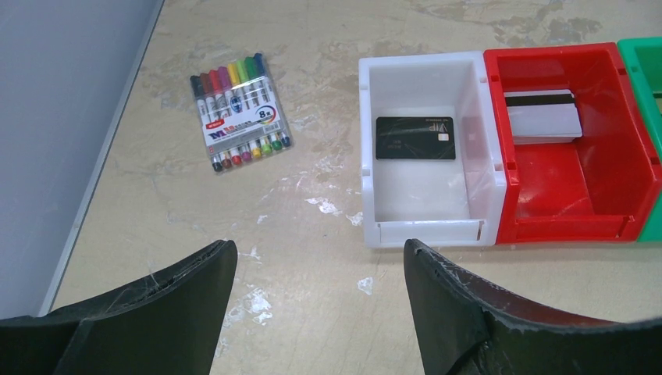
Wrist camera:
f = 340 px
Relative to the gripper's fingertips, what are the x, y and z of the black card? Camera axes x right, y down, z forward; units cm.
(9.4, -8.5, 23.0)
